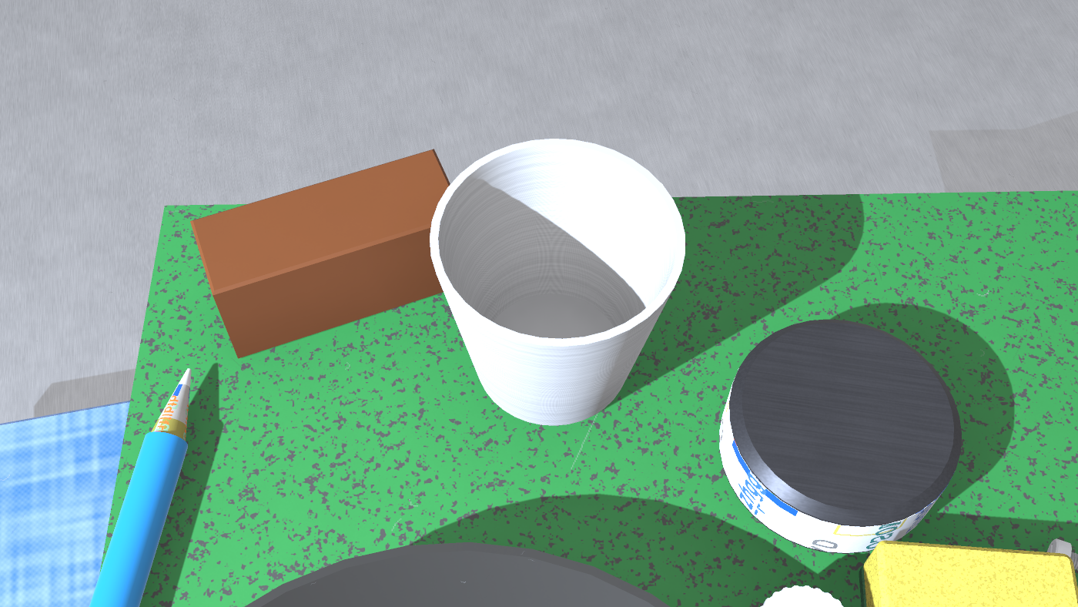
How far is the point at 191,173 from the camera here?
1.57 m

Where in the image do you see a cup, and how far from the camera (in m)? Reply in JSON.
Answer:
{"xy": [556, 272], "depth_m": 0.483}

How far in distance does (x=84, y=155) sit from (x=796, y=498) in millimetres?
1393

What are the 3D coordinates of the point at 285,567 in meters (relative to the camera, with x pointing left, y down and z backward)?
(0.093, 0.097, -0.431)

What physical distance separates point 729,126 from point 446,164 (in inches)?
15.57

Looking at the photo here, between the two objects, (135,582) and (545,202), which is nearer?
(135,582)

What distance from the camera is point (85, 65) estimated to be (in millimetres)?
1674

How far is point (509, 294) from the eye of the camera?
0.48m

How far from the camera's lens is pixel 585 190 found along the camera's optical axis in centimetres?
44.8

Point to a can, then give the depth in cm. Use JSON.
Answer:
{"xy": [838, 435], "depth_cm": 42.5}

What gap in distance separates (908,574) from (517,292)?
0.19 m

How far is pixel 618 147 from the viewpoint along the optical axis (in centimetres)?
160.5

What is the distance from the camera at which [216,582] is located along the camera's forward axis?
0.43m

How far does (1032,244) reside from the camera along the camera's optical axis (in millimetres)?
515

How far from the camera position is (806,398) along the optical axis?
0.43 metres

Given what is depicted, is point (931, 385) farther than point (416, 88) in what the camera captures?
No

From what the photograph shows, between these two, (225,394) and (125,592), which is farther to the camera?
(225,394)

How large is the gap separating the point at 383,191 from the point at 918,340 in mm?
228

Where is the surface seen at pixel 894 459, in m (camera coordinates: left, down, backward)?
(-0.127, 0.056, -0.420)
